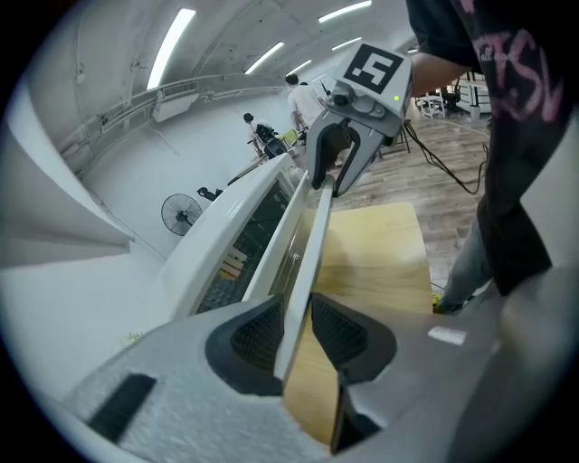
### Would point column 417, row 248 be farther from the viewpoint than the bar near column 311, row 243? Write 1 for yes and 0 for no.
1

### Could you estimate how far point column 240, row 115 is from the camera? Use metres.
3.329 metres.

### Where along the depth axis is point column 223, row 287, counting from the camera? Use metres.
0.378 metres.

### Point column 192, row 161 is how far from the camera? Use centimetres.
242.3 centimetres.

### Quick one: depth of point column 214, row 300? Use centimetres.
34.8 centimetres.

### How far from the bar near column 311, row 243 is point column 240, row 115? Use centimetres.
500.7 centimetres.

